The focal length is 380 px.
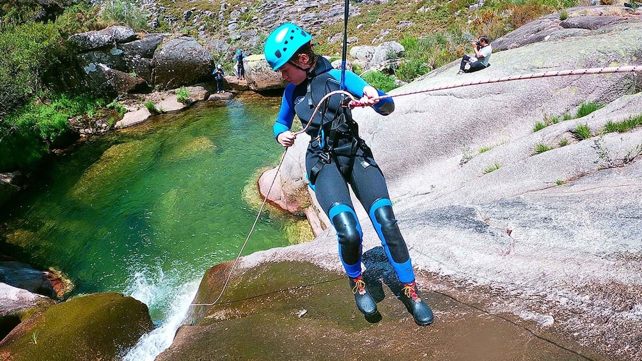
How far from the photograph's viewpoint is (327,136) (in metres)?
3.34

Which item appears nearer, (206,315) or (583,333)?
(583,333)

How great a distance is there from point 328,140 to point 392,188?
484cm

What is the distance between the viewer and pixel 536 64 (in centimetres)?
780

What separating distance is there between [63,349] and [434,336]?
3.82m

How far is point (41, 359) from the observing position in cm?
391

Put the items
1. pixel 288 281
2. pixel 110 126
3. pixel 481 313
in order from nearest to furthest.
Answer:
pixel 481 313 → pixel 288 281 → pixel 110 126

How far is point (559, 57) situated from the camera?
25.5ft

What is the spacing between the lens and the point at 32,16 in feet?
69.3

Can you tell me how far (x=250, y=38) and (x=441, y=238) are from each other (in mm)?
48382

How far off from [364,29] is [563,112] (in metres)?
35.9

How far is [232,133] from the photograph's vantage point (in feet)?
50.8

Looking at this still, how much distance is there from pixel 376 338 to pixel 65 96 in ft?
68.6

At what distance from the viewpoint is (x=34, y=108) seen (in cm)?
1575

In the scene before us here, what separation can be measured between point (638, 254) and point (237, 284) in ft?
13.8

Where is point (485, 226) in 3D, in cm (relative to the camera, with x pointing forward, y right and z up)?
(430, 189, -53)

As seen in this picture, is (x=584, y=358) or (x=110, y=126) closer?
(x=584, y=358)

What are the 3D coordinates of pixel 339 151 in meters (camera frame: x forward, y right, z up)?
(3.36, 0.17, 0.26)

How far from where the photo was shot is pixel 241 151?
532 inches

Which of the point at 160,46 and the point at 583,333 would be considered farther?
the point at 160,46

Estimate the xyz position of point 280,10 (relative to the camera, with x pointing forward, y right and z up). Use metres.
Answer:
(63.44, -6.87, 28.76)

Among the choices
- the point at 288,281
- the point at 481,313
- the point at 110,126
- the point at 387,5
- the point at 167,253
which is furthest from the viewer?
the point at 387,5

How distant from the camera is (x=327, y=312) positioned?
3.73 meters
